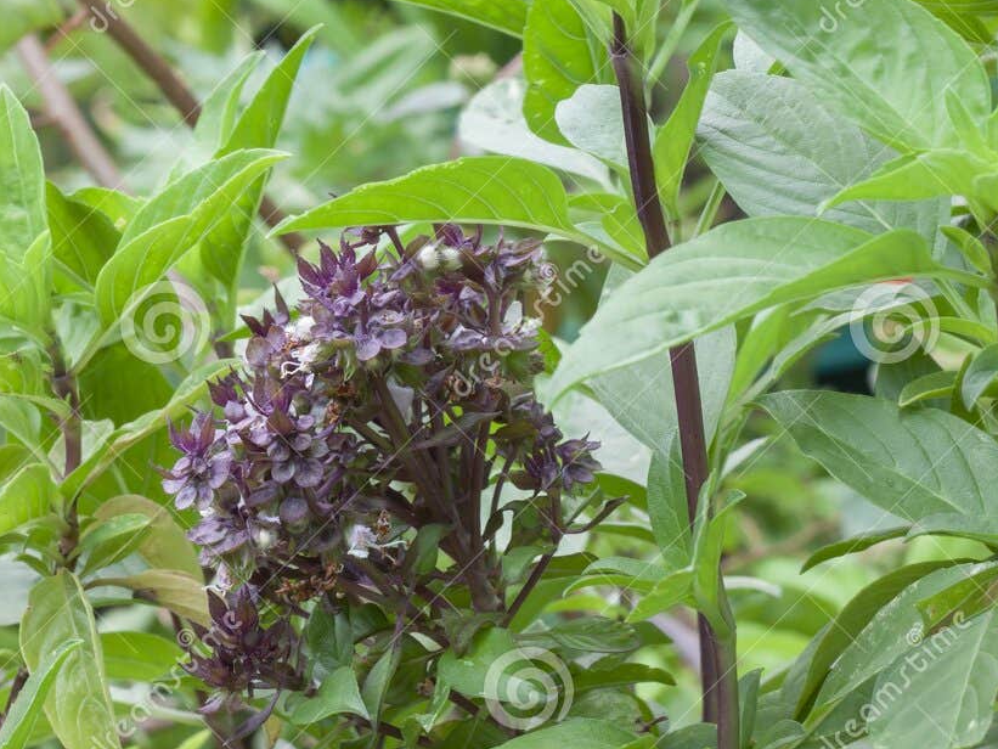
[request] What's the real length of the pointed green leaf @ (732, 283), longest dimension? In m, please. Answer in JSON.
[reply] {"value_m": 0.065}
[request] Determine the physical width of the purple flower cluster @ (370, 441). In m, please. Answer in JSON.
[reply] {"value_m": 0.066}
[request] How far does the purple flower cluster @ (370, 441) lie from the point of view of this shot? In m, please. Answer in JSON.
[reply] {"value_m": 0.492}
